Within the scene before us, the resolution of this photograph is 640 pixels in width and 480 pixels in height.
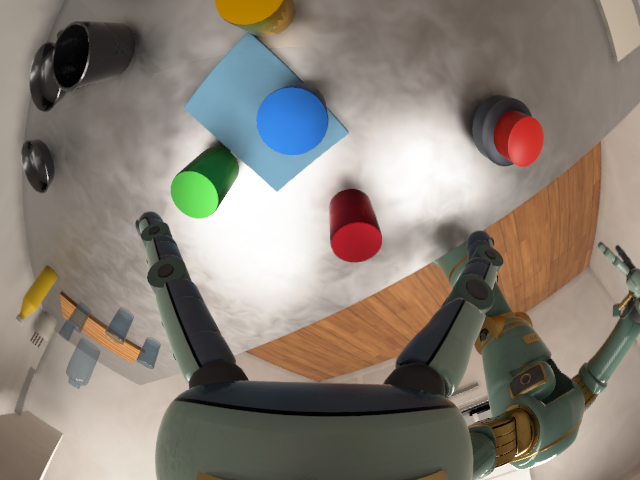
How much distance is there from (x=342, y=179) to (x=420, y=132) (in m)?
0.129

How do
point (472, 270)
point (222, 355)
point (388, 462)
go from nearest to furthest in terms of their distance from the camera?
point (388, 462) < point (222, 355) < point (472, 270)

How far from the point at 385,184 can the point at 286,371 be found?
326.9 centimetres

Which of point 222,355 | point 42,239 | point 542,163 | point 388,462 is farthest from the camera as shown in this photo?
point 42,239

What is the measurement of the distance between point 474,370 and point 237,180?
279.8 cm

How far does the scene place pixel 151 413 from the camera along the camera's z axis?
1415mm

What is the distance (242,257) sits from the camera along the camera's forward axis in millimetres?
434

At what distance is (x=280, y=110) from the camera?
19.4 cm

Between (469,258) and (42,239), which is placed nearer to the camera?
(469,258)

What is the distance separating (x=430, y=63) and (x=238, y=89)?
0.787ft

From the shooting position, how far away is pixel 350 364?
2.869 m

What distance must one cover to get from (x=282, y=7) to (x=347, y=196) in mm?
246

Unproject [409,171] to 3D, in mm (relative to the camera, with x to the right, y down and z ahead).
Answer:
(128, -98, 329)

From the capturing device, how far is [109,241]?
412 mm

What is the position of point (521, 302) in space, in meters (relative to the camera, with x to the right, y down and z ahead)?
(2.396, 0.743, 2.182)

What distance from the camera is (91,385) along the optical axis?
44.24 inches

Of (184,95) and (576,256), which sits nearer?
(184,95)

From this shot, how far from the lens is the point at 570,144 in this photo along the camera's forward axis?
10.38 inches

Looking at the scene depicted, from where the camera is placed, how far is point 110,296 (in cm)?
54.8

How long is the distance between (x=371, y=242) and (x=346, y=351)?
8.694ft

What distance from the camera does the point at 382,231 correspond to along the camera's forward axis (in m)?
0.396

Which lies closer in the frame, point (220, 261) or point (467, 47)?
point (467, 47)

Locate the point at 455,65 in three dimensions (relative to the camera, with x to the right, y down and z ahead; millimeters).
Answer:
(174, -225, 228)
